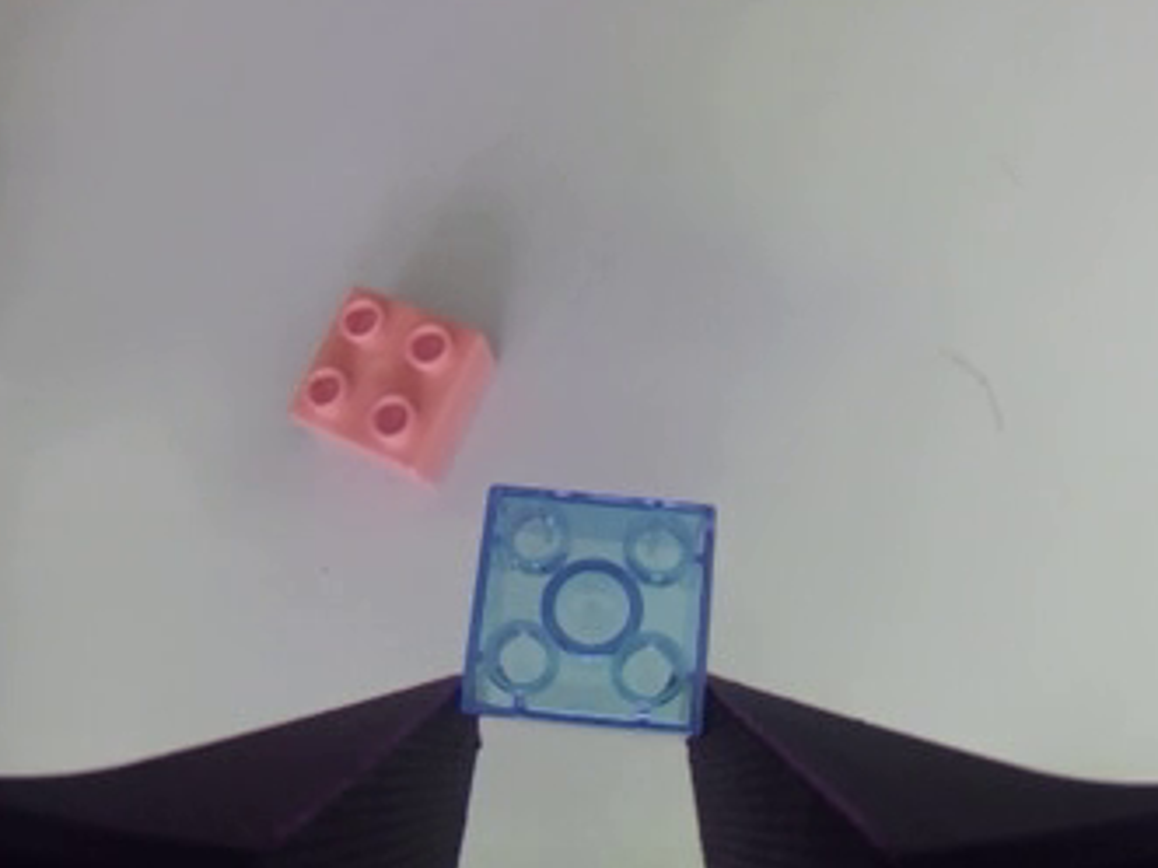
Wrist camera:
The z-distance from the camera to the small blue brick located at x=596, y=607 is 0.101 m.
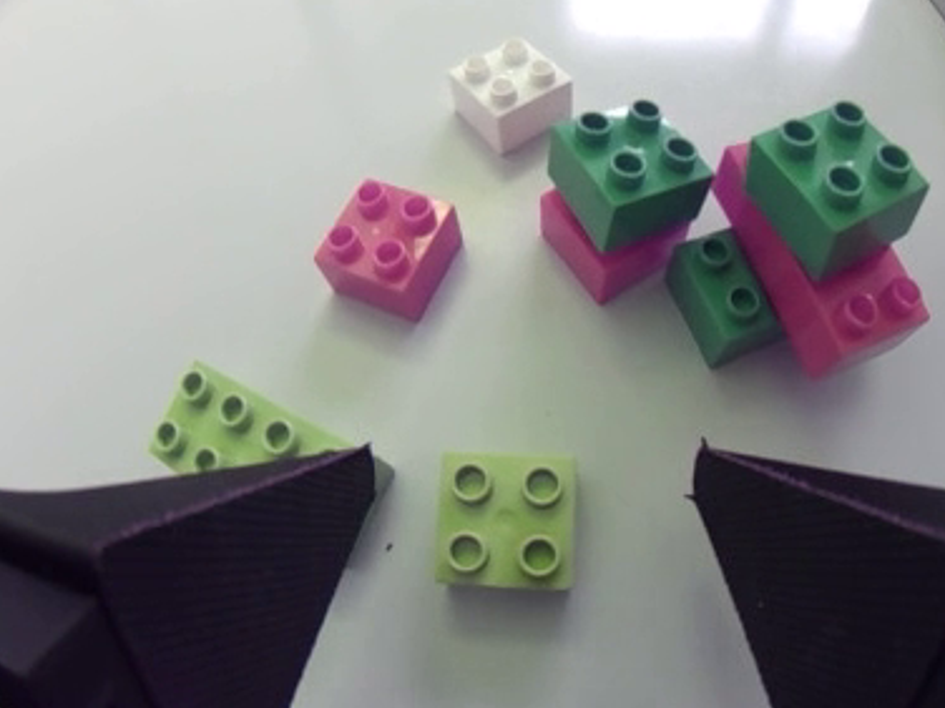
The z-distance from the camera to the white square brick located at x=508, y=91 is 0.175 m.
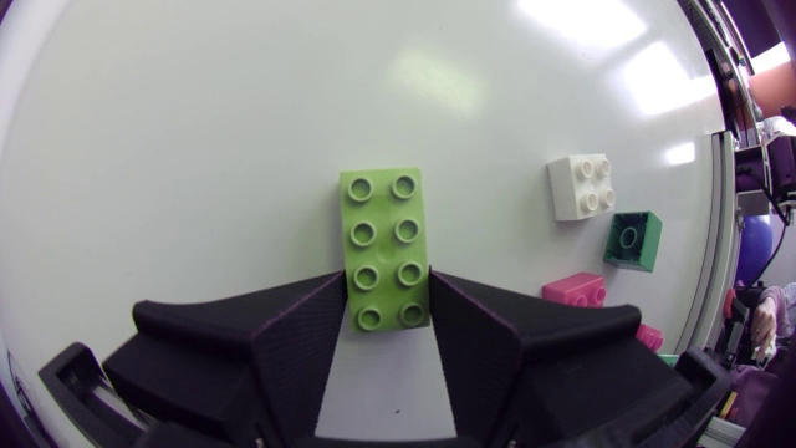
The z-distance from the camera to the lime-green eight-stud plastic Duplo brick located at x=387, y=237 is 0.104 m.
